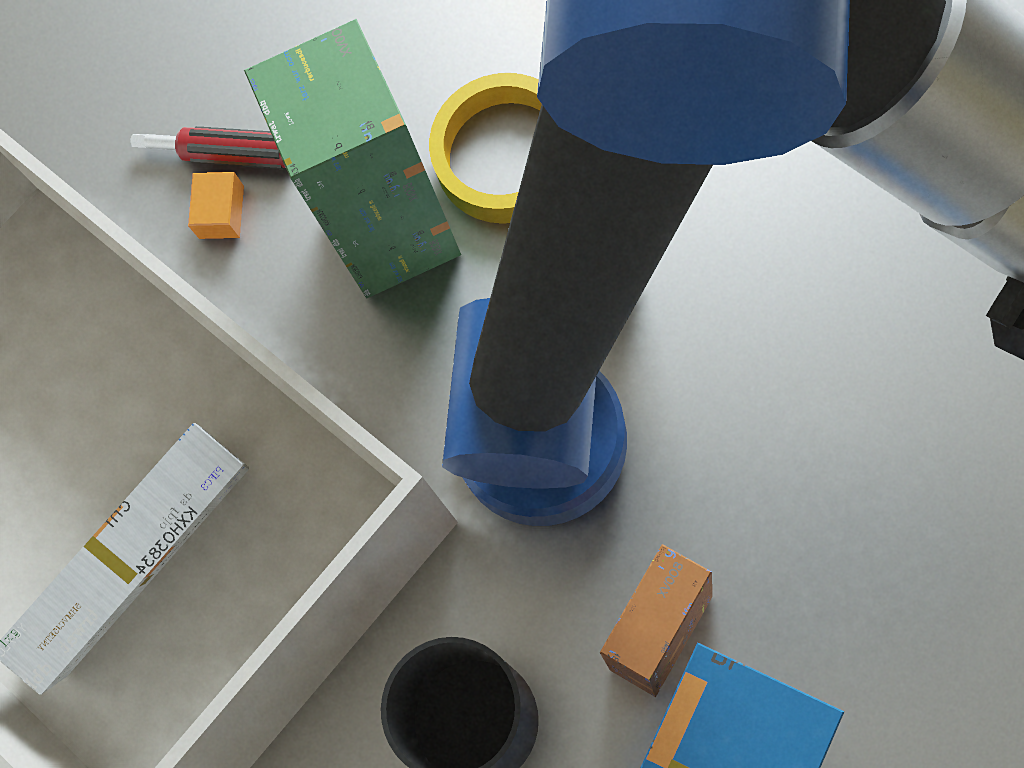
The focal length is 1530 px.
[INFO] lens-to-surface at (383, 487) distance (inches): 37
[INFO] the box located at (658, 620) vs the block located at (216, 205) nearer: box
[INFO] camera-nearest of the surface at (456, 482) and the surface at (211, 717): surface at (211, 717)
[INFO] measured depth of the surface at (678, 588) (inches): 32
